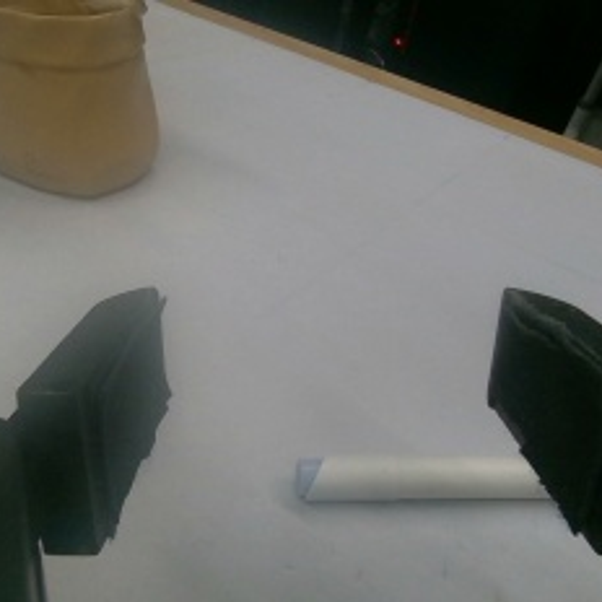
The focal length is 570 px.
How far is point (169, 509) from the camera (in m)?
0.15
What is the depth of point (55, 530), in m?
0.07
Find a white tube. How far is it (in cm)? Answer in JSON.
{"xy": [424, 476], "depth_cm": 16.0}
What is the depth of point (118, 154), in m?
0.26
